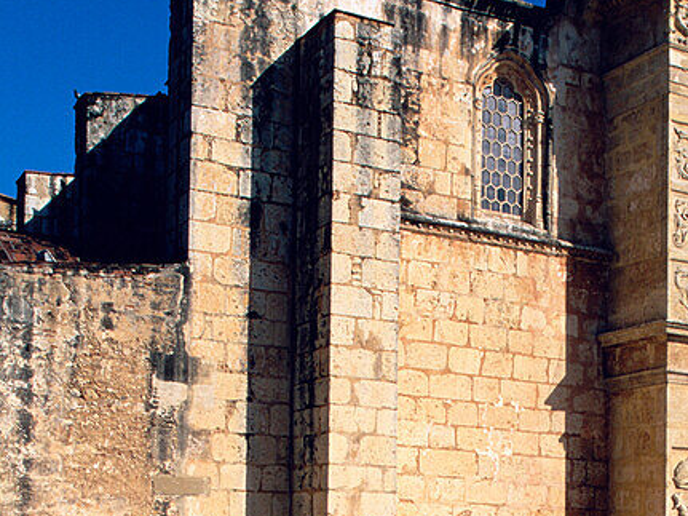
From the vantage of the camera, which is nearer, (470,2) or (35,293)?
(35,293)

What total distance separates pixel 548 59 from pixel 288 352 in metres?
5.05

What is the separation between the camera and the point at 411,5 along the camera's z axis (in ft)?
51.9

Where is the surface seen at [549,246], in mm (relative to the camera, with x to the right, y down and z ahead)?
(2508, -132, 16087)

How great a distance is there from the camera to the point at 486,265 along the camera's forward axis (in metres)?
15.7

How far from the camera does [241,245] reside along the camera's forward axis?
14709 mm

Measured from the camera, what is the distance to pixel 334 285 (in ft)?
46.2

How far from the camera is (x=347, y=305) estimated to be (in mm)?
14112

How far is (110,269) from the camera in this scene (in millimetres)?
14054

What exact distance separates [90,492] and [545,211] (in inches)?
248

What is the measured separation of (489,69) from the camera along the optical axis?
1621 cm

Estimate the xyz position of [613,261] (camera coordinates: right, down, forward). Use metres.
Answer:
(3.38, 0.05, 16.48)

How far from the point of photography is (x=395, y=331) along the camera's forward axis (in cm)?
1433

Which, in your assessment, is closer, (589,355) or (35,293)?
(35,293)

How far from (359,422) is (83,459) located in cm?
275

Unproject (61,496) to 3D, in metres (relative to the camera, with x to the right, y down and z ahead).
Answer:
(-2.72, 2.31, 13.61)

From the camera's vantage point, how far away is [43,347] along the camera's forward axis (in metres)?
13.7

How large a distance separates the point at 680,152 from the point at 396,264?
13.0ft

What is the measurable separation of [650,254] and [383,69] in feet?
13.2

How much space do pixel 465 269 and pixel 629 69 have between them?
3420 millimetres
